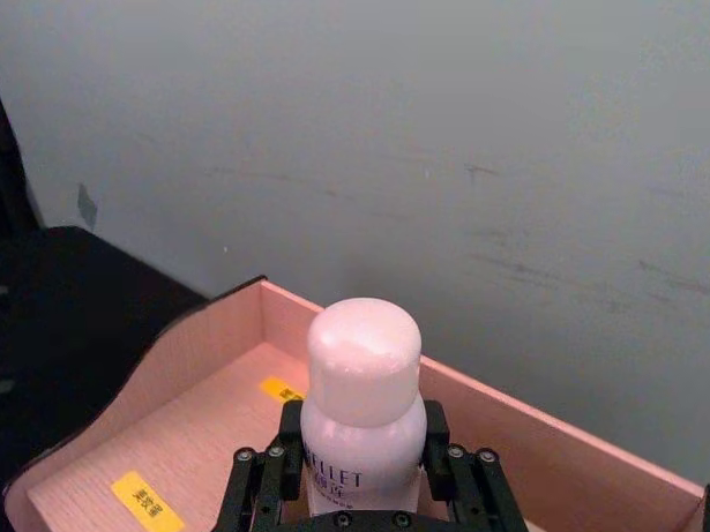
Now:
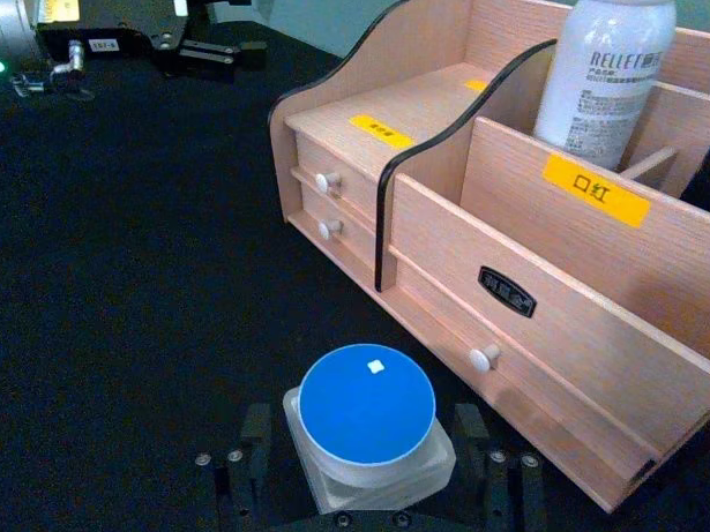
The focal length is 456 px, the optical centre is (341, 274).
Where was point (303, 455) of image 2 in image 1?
out of view
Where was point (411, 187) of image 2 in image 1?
out of view
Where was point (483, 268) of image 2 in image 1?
out of view
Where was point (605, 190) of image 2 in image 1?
out of view
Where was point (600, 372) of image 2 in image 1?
out of view
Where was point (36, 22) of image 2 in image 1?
out of view
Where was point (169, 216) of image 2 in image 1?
out of view
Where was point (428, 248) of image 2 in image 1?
out of view
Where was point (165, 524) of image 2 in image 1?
out of view
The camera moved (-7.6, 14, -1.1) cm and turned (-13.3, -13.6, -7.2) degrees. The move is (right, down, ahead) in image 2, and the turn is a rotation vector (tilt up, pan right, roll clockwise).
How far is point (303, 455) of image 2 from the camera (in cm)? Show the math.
In image 1: out of view, so can't triangulate
Estimated depth ≈ 19.1 cm
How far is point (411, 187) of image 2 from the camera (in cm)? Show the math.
In image 1: out of view, so can't triangulate
Estimated depth ≈ 22.5 cm
